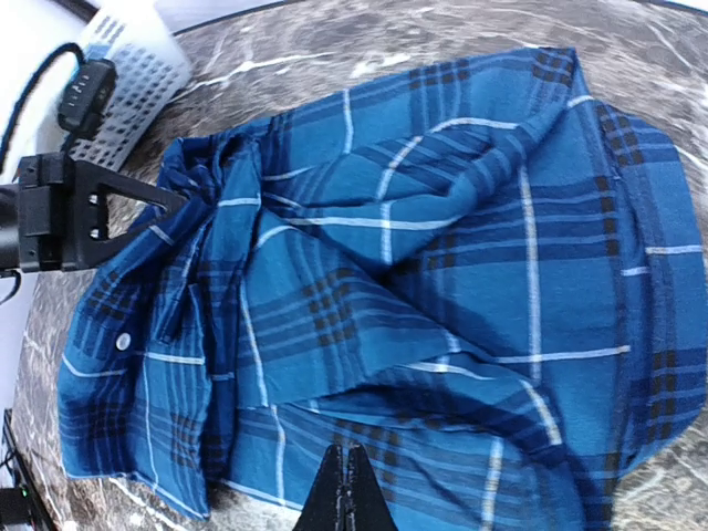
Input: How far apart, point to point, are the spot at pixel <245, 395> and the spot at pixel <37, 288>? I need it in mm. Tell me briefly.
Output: Roughly 506 mm.
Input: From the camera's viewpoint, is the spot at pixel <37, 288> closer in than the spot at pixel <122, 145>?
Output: No
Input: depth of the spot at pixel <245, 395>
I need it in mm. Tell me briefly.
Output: 209 mm.
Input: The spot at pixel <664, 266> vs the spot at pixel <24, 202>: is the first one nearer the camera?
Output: Yes
